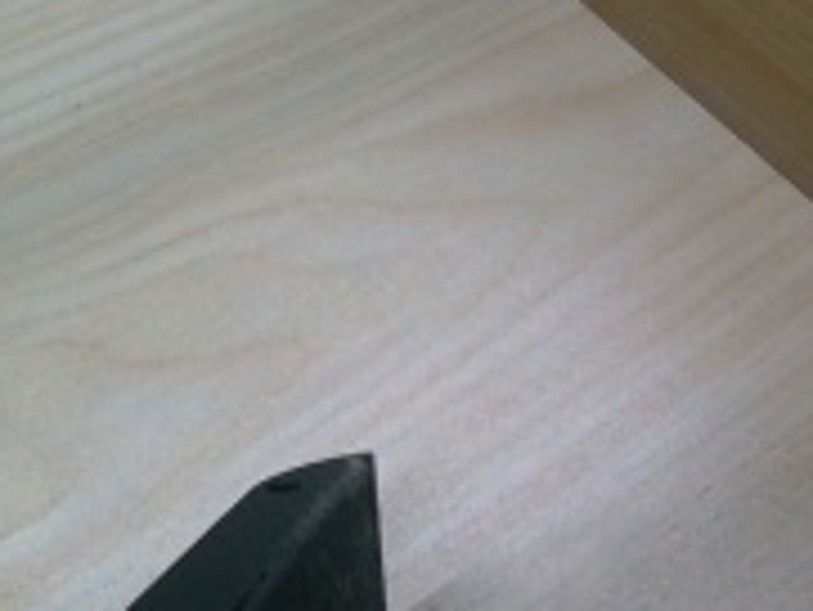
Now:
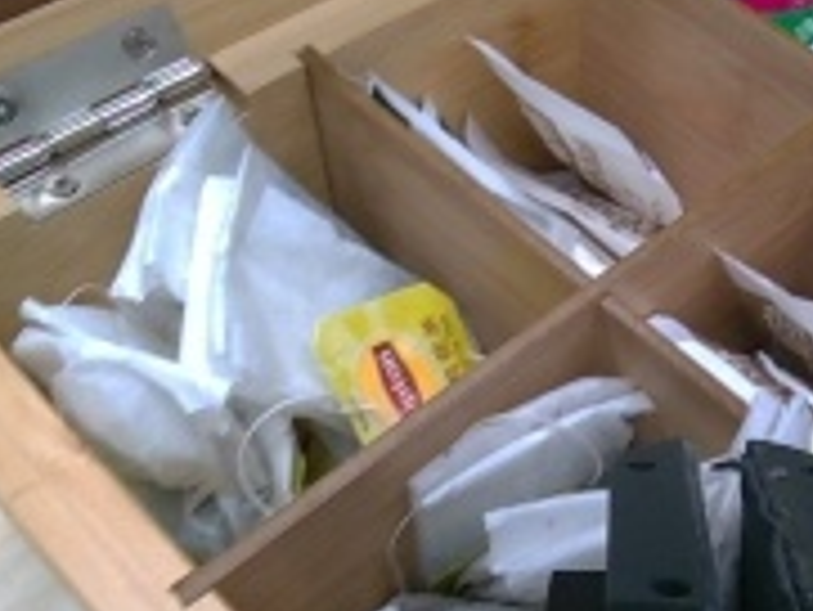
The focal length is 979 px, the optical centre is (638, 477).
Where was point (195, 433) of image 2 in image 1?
out of view
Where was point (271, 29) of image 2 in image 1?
out of view
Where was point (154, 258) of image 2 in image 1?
out of view
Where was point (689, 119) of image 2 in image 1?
out of view
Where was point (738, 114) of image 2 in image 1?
out of view
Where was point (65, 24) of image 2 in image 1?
out of view
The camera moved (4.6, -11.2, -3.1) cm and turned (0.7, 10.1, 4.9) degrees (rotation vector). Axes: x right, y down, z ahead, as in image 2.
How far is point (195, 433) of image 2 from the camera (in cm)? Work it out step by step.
Same point in image 1: out of view, so can't triangulate
Estimated depth ≈ 13.2 cm
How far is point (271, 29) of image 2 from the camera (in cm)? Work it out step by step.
Same point in image 1: out of view, so can't triangulate
Estimated depth ≈ 17.0 cm
